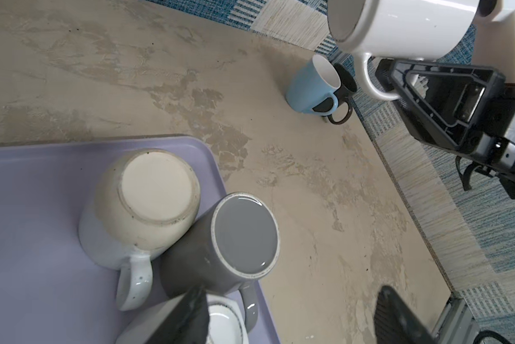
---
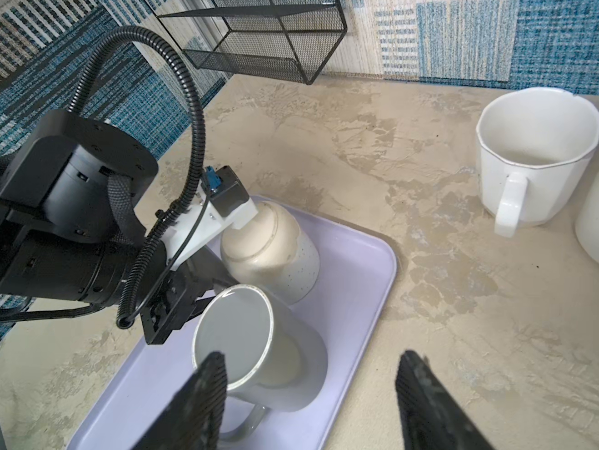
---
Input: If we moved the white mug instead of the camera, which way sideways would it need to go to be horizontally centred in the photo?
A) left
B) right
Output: A
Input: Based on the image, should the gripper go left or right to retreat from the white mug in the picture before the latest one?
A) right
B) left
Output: A
